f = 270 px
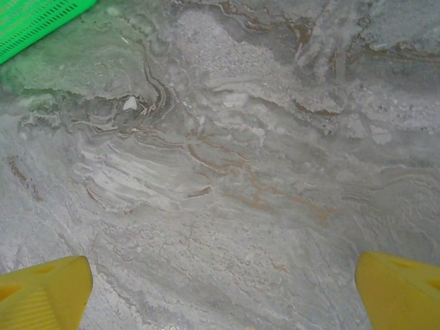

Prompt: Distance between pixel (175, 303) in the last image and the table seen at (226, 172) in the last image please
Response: 4.5 inches

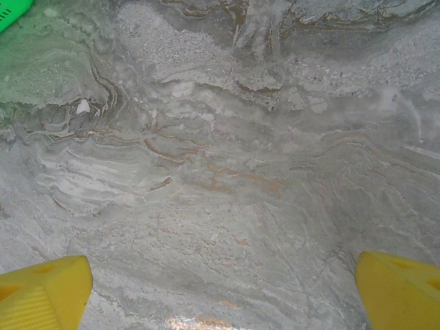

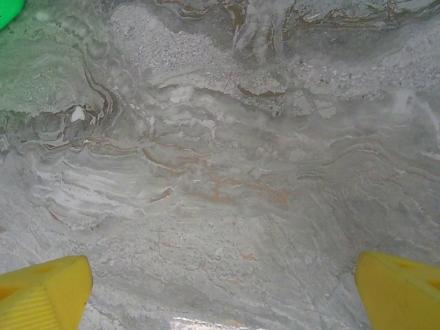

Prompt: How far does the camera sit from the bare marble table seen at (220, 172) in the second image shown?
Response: About 8.8 inches.

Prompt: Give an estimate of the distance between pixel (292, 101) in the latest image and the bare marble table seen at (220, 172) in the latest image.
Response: Estimated: 3.0 inches.

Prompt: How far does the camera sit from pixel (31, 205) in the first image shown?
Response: I'd say 13.1 inches.

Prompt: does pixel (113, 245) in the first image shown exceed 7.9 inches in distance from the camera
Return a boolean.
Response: True

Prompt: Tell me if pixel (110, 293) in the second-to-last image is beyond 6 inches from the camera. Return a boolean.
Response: True

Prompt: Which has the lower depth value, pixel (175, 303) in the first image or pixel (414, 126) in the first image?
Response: Pixel (414, 126) in the first image.

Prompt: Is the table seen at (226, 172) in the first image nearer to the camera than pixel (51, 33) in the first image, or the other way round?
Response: The table seen at (226, 172) in the first image is in front.

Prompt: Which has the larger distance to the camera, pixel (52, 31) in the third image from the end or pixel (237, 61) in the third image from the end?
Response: My answer is pixel (52, 31) in the third image from the end.

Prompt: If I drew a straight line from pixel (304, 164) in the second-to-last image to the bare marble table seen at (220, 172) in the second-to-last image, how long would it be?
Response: ~2.7 inches

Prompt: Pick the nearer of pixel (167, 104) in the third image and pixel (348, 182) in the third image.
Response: Pixel (348, 182) in the third image is closer to the camera.

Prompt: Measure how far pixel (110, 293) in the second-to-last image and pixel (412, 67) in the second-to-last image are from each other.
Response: The distance is about 12.0 inches.

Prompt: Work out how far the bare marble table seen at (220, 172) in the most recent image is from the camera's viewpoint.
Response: Somewhere near 8.4 inches.

